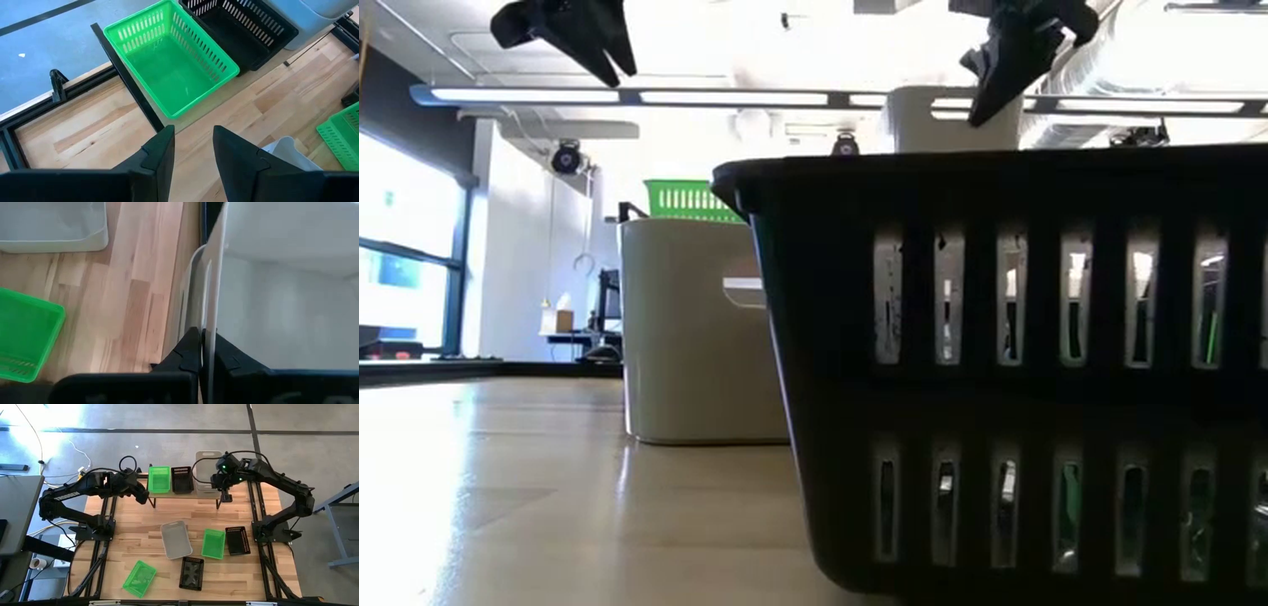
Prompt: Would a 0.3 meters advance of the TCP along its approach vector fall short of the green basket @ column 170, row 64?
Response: nope

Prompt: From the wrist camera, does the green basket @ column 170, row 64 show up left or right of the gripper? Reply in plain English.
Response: Left, judging by the image.

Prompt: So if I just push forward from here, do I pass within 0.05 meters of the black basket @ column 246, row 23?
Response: nope

